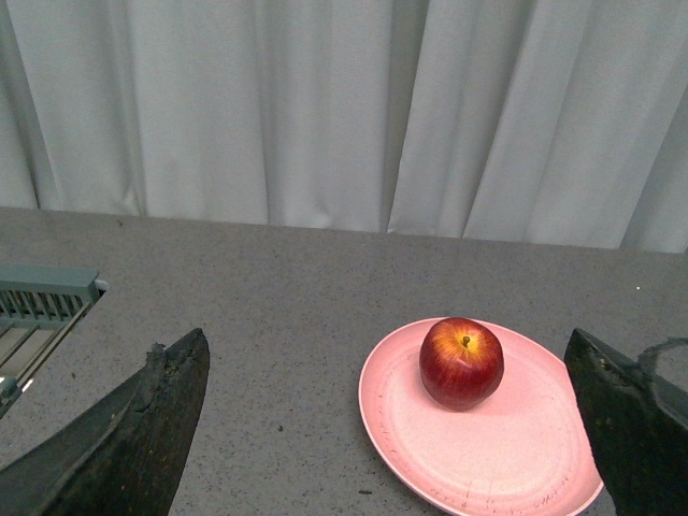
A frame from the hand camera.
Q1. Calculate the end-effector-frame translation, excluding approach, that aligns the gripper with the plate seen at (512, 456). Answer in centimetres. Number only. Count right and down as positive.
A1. (14, 27)

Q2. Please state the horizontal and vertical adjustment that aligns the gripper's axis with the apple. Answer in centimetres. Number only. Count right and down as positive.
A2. (10, 20)

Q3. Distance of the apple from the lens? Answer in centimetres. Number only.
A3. 38

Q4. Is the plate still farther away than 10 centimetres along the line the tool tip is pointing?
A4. Yes

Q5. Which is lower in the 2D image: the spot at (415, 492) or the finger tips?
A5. The spot at (415, 492)

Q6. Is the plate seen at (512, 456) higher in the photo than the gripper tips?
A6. No

